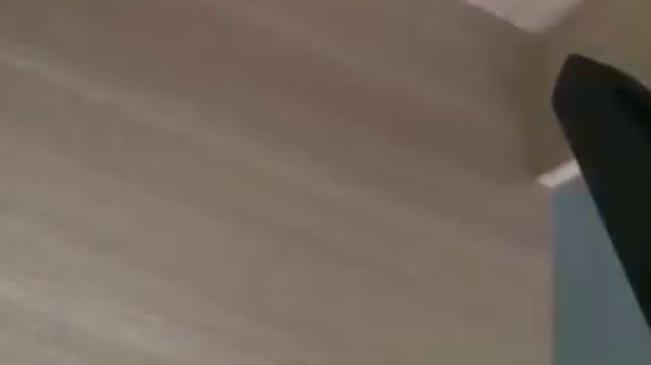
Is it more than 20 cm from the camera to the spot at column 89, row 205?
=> Yes.
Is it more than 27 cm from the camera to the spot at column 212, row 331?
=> Yes.
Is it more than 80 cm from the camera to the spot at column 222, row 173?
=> No.
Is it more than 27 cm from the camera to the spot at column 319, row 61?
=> Yes.
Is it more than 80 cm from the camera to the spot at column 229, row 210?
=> No.
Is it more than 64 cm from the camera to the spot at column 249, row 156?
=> No.
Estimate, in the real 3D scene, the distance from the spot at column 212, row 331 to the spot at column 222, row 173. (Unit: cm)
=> 10.3
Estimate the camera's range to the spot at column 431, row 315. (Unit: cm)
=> 52.6
